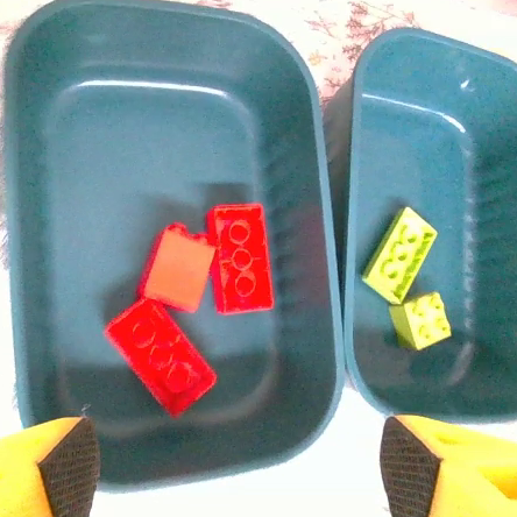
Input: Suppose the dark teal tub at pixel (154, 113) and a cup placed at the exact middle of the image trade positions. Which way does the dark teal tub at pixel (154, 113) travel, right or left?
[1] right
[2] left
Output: 1
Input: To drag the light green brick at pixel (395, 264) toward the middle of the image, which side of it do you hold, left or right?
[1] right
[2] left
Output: 2
